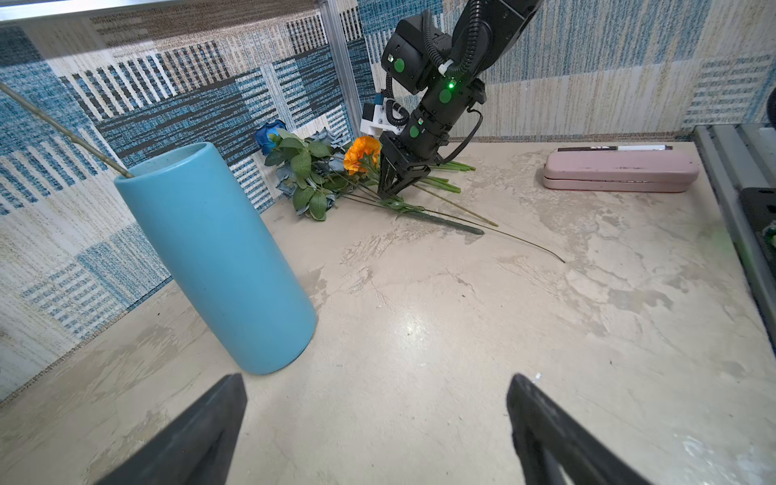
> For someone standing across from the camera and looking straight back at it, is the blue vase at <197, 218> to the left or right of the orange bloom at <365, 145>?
Right
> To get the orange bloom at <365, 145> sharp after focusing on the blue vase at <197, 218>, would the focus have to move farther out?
Yes
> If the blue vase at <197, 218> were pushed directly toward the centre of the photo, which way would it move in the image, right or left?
Right
